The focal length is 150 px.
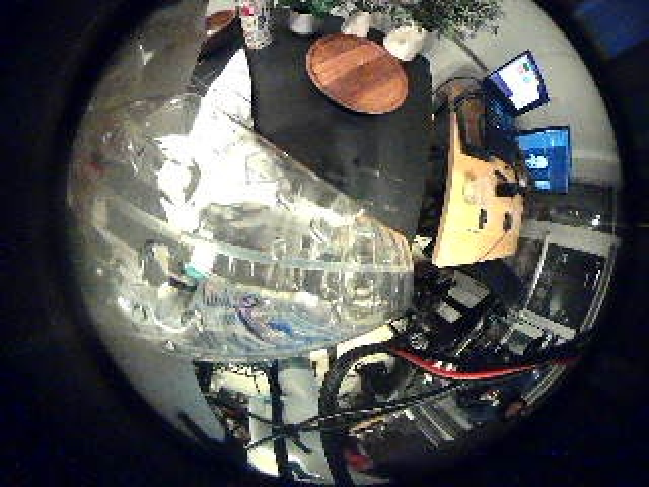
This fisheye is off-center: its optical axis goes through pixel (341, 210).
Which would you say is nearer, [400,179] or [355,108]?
[355,108]

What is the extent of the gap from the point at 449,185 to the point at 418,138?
0.21 m

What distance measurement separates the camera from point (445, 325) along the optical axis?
536 mm

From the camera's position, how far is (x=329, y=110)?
31.2cm

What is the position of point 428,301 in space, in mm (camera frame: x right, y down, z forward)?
(547, 626, 805)

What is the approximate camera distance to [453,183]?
0.45 m

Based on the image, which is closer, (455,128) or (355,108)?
(355,108)

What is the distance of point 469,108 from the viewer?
46.2 cm

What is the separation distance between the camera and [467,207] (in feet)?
1.56

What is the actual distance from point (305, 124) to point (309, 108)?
0.139 ft

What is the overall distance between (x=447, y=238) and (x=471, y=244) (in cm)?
19.4

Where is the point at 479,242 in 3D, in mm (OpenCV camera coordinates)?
(608, 167, 528)

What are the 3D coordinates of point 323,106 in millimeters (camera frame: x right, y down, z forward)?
(-50, -228, 307)

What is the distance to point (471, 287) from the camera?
127.7cm

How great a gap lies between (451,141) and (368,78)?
386 mm

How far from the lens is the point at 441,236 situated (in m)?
0.46

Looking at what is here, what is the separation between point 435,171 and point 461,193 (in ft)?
0.77

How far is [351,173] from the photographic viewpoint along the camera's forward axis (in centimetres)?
33.5

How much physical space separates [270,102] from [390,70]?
0.32m

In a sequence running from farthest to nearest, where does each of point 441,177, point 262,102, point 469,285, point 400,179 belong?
1. point 469,285
2. point 441,177
3. point 400,179
4. point 262,102

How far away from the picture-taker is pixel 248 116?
243 mm

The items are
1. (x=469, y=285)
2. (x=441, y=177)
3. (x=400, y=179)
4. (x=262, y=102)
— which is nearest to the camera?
(x=262, y=102)

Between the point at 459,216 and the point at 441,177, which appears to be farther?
the point at 441,177
